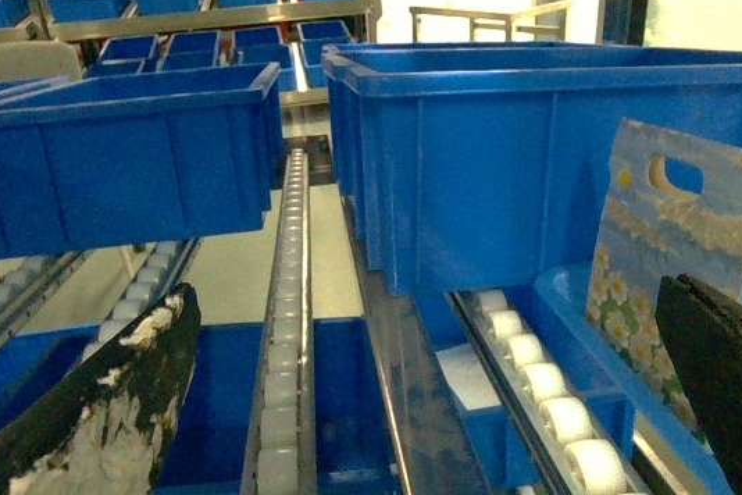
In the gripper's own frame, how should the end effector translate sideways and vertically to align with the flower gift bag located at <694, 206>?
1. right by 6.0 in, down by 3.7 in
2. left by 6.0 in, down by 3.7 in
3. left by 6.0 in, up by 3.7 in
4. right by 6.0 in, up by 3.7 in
1
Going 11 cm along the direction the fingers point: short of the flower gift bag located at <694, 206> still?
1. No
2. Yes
2
